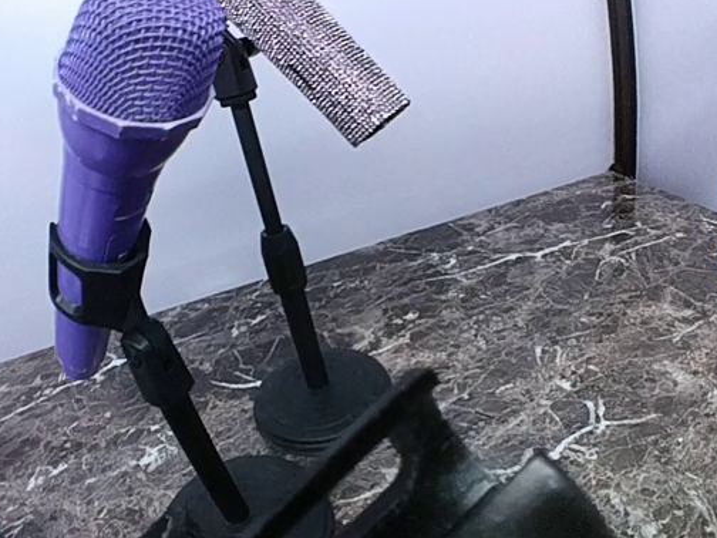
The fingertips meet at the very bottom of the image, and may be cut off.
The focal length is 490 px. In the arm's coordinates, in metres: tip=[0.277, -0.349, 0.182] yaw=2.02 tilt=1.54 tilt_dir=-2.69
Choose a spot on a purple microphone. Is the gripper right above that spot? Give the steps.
Purple microphone: at (137, 66)
Where the gripper would land: below the picture
Error right in the picture ≈ -0.034 m
Error up in the picture ≈ 0.058 m
Picture right, in the arm's axes = (cos(yaw), sin(yaw)) = (cos(2.02), sin(2.02)) = (-0.434, 0.901)
Picture up, in the arm's axes = (-sin(yaw), cos(yaw)) = (-0.901, -0.434)
Move = error right * picture right + error up * picture up = -0.034 * (-0.434, 0.901) + 0.058 * (-0.901, -0.434) = (-0.038, -0.056) m
New position = tip + move = (0.277, -0.349) + (-0.038, -0.056) = (0.239, -0.405) m
Distance to move = sqrt((-0.038)^2 + (-0.056)^2) = 0.068 m
Lined up (within 0.02 m)? 0.068 >= 0.02, so no
